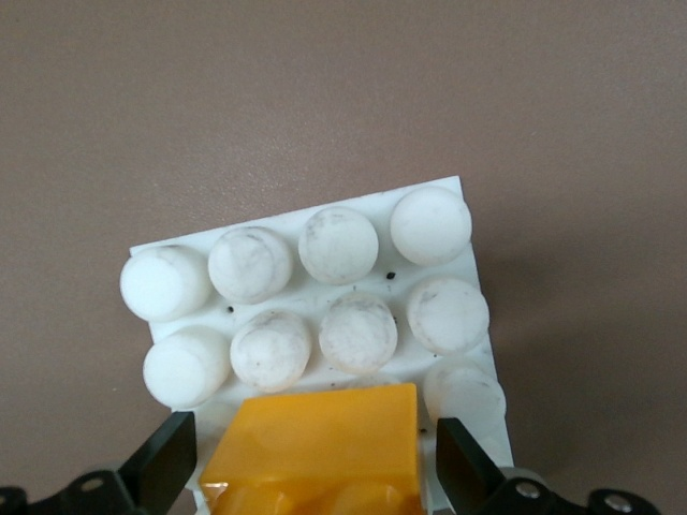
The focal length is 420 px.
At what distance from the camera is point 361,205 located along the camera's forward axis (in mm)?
156

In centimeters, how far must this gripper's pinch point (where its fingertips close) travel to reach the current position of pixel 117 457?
8.9

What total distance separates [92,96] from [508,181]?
0.163 m

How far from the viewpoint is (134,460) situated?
116 mm

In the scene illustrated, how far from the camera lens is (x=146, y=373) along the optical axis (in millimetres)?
147

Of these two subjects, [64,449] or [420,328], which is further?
[64,449]

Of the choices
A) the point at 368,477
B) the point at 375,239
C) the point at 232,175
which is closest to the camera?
the point at 368,477

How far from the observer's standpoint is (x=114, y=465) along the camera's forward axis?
0.565ft

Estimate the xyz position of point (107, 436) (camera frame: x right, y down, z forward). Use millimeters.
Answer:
(-100, 73, 172)

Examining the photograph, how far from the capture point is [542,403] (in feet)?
0.538

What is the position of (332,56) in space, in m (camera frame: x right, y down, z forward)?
(-0.005, -0.077, 0.155)

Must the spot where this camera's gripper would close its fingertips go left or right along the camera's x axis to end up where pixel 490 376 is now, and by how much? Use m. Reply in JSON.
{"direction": "right", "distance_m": 0.065}

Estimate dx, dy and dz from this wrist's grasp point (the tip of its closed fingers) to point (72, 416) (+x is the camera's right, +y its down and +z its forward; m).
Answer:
(-0.104, 0.002, 0.008)

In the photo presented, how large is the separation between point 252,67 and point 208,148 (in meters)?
0.035

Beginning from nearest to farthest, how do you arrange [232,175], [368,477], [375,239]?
1. [368,477]
2. [375,239]
3. [232,175]

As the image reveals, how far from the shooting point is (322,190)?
0.523ft

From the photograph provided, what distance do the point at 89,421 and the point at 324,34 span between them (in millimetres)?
181

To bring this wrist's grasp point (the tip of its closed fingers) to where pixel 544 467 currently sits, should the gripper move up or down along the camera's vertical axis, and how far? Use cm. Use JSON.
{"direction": "down", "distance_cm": 2.1}

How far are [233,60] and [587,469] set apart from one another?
0.698ft

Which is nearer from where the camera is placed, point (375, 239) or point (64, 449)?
point (375, 239)

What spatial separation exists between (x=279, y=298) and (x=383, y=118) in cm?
7.9

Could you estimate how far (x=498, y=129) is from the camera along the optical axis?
0.508 feet

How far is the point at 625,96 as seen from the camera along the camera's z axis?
0.498 feet

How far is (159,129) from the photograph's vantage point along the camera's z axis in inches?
6.28

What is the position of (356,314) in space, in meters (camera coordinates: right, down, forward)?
(0.003, 0.018, 0.140)

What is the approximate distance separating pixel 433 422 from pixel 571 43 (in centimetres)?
14.7
